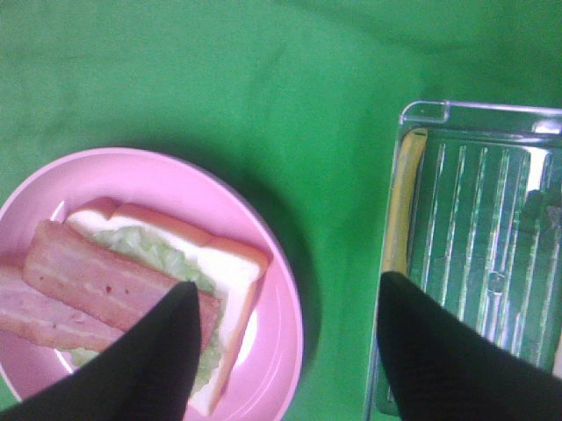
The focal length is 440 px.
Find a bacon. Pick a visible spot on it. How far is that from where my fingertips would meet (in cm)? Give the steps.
Where the fingertips would meet: at (281, 307), depth ~ 12.0 cm
Bacon: at (92, 278), depth ~ 26.8 cm
Forward = object depth - fingertip depth = 26.8 - 12.0 = 14.8 cm
Right of the fingertips ~ -11.5 cm
Down from the fingertips ~ 2.0 cm
Total distance = sqrt(forward**2 + right**2 + down**2) = sqrt(14.8**2 + (-11.5)**2 + 2.0**2) = 18.8 cm
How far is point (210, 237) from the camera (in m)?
0.272
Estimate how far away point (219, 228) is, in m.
0.274
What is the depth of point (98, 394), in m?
0.068
